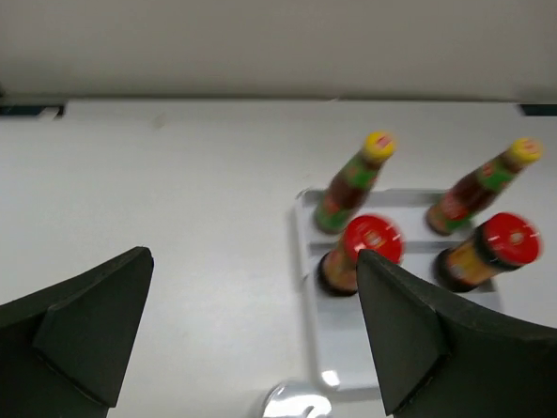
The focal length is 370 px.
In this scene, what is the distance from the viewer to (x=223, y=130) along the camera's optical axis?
631 millimetres

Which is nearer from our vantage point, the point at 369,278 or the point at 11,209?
the point at 369,278

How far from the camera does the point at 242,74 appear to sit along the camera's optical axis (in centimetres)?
65.0

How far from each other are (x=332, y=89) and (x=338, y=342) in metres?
0.46

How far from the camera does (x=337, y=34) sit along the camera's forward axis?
1.966ft

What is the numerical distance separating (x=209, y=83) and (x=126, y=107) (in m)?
0.15

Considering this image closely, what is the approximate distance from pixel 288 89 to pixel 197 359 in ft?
1.61

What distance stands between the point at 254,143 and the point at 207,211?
153mm

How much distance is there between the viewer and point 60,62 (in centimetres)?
58.4

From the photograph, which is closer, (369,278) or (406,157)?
(369,278)

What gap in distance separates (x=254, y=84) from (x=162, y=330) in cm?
44.7

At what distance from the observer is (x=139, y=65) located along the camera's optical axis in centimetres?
60.7

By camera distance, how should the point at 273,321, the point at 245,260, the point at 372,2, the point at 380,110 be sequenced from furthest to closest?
the point at 380,110
the point at 372,2
the point at 245,260
the point at 273,321

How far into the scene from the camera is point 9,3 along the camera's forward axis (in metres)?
0.49

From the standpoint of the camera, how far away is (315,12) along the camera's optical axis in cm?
56.1

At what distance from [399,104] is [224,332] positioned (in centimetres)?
53.4

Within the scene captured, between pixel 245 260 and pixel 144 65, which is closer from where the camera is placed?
pixel 245 260

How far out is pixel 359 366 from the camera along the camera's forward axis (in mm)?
468

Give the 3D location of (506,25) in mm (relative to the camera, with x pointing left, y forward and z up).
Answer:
(-375, 619, 301)

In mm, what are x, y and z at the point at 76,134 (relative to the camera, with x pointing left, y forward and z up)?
(328, 585, 120)

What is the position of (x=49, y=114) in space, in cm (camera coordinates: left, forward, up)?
(38.2, 59.8, 15.8)

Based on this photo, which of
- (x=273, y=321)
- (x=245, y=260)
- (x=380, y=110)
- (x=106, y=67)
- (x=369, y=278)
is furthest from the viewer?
(x=380, y=110)

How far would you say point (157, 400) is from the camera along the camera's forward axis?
16.55 inches
